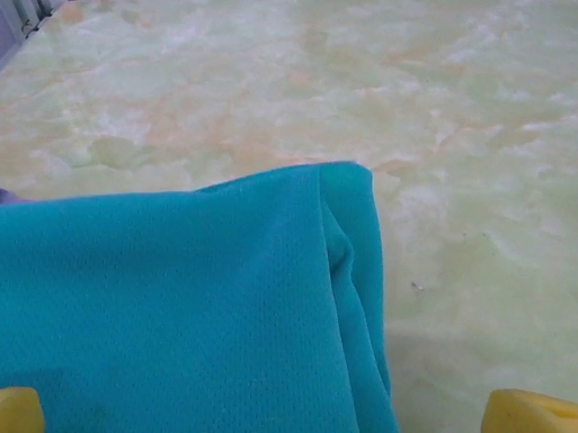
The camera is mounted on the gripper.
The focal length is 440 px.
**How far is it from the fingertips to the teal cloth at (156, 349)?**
The fingertips are 3.1 centimetres from the teal cloth at (156, 349).

